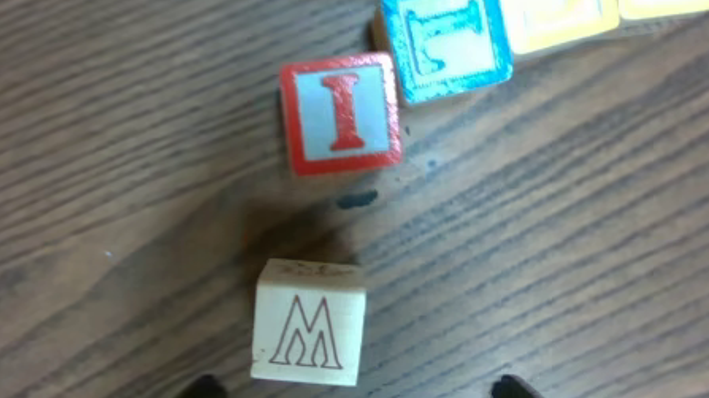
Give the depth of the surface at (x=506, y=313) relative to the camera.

17.3cm

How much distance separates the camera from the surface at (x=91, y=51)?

16.0cm

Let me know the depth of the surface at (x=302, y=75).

13.4cm

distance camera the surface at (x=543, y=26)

13.4cm

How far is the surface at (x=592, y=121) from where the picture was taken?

16.8cm

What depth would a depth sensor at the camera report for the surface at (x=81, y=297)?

16.7cm

